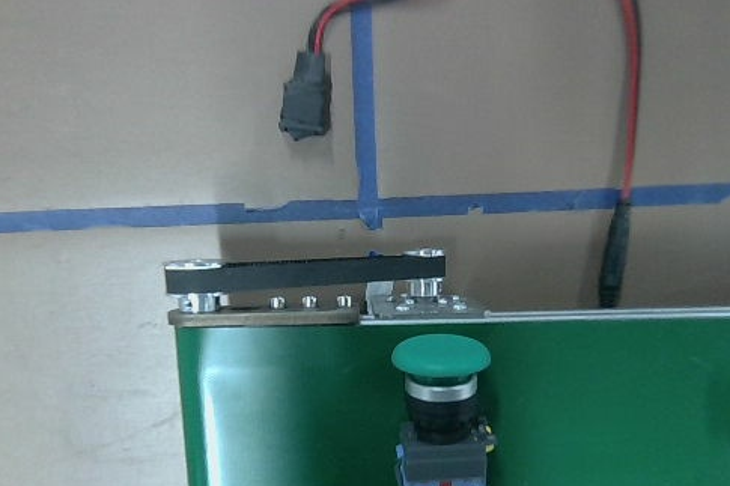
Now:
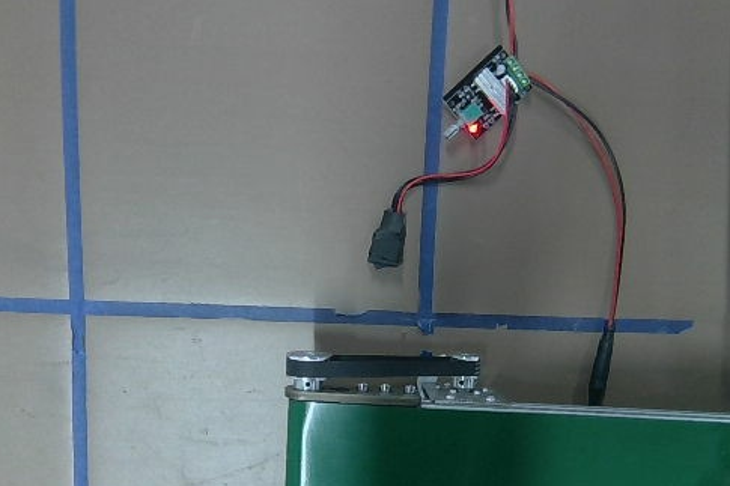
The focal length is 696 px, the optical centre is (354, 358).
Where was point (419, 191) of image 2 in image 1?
[345, 21]
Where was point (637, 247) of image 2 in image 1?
[658, 82]
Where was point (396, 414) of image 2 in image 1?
[325, 336]
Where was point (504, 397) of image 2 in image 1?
[481, 305]
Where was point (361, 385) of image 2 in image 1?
[276, 301]
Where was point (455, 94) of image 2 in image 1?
out of view
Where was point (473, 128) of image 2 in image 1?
out of view
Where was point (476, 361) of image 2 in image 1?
[438, 257]
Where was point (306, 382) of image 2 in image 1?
[195, 302]
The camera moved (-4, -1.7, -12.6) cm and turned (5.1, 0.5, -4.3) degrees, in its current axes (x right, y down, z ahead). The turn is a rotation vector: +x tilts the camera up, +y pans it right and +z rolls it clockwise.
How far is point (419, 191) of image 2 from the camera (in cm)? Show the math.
Same point in image 1: (345, 21)
Lens distortion: small
Corrected for the turn = (345, 21) rotated by (-5.1, -0.5, 4.3) degrees = (361, 94)
Shift in y = 94 − 191 = -97 px
Pixels from centre = 94 − 358 = -264 px
Depth = (focal length × move down − pixels from centre × move ahead) ÷ shift = (696 × (-1.7) − (-264) × (-12.6)) ÷ (-97) = (-1183.2 − 3326.4) ÷ (-97) = -4509.6 ÷ (-97) = 46.5 cm
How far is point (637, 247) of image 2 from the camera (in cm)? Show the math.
Same point in image 1: (658, 82)
Lens distortion: small
Corrected for the turn = (658, 82) rotated by (-5.1, -0.5, 4.3) degrees = (659, 175)
Shift in y = 175 − 247 = -72 px
Pixels from centre = 175 − 358 = -183 px
Depth = (focal length × move down − pixels from centre × move ahead) ÷ shift = (696 × (-1.7) − (-183) × (-12.6)) ÷ (-72) = (-1183.2 − 2305.8) ÷ (-72) = -3489 ÷ (-72) = 48.5 cm
